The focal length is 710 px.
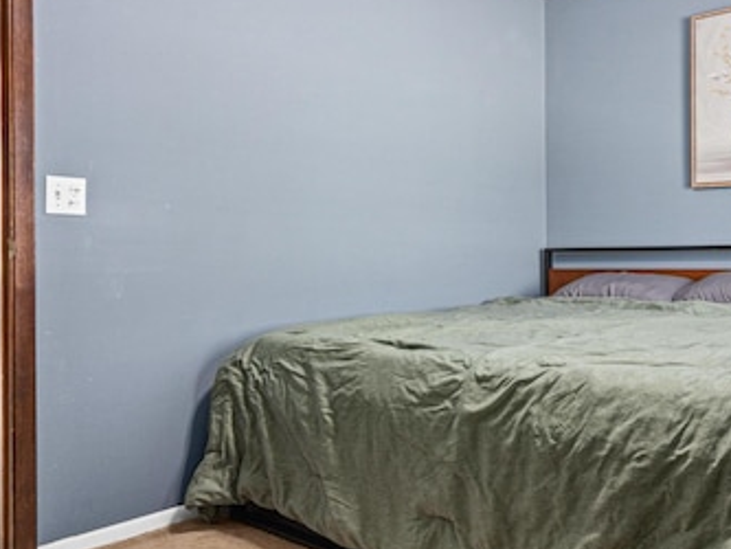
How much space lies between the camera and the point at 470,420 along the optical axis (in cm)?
164

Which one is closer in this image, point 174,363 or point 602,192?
point 174,363

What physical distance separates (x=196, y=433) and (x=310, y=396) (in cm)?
62

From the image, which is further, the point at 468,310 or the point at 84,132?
the point at 468,310

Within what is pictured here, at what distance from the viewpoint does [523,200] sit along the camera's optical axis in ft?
12.7

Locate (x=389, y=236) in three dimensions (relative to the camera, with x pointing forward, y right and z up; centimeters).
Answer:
(314, 12, 17)

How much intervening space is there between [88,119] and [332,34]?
1.07m

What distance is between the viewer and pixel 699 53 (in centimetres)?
327

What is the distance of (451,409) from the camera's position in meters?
1.70

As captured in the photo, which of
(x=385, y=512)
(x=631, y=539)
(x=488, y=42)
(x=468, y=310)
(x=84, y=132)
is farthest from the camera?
(x=488, y=42)

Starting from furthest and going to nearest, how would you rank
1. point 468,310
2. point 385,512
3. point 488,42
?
1. point 488,42
2. point 468,310
3. point 385,512

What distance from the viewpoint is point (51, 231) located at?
221 centimetres

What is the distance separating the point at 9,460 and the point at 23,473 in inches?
2.0

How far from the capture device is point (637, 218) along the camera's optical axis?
11.7 ft

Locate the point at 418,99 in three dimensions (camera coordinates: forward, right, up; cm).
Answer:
(327, 25, 81)

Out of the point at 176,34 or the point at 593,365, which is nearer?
the point at 593,365

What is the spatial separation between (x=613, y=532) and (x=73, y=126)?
1862 millimetres

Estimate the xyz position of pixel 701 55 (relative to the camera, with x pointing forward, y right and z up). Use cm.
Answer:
(326, 165, 108)

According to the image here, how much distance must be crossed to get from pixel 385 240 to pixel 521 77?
1.42m

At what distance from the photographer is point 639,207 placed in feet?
11.7

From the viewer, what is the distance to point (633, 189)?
11.7 ft

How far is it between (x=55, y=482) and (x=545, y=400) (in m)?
1.49

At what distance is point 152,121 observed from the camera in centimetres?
241
